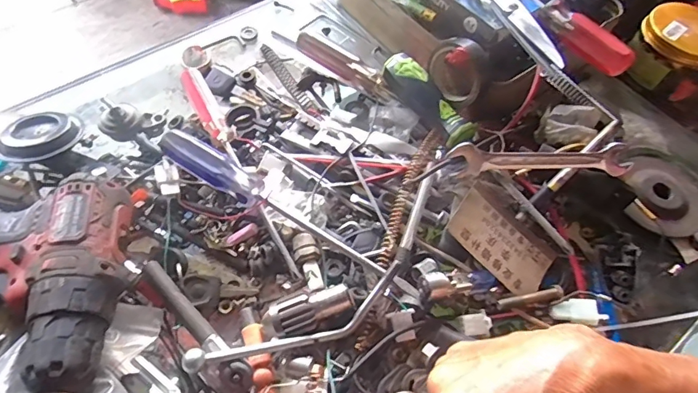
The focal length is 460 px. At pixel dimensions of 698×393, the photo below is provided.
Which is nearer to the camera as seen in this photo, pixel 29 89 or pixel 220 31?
pixel 220 31

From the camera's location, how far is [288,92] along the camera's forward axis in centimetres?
45.5

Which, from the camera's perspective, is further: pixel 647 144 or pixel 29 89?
pixel 29 89

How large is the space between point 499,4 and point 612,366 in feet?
1.030

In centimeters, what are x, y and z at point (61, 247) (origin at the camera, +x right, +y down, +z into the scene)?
(-18.1, 3.2, 29.3)

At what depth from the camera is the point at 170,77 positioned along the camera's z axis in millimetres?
463

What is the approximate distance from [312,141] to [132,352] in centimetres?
21.6

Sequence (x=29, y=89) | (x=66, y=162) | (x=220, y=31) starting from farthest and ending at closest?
(x=29, y=89), (x=220, y=31), (x=66, y=162)

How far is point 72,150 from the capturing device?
1.339 ft

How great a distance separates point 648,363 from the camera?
0.267 meters

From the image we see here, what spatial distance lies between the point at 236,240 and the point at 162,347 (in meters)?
0.092

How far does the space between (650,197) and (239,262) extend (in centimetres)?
36.0

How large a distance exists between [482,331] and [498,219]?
0.284ft

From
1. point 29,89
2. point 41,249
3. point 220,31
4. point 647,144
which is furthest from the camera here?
point 29,89

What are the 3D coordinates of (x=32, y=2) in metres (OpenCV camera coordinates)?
(-1.391, -0.850, 2.039)

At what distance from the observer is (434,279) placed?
0.335m

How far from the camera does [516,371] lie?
25.4 cm

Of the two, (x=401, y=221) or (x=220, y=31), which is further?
(x=220, y=31)

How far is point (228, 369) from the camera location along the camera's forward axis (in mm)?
302

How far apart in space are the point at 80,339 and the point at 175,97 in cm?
25.4

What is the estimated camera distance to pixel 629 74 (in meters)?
0.499

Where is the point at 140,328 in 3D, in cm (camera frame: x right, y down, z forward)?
(-14.6, 9.2, 32.4)

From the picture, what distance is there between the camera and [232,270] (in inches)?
14.30
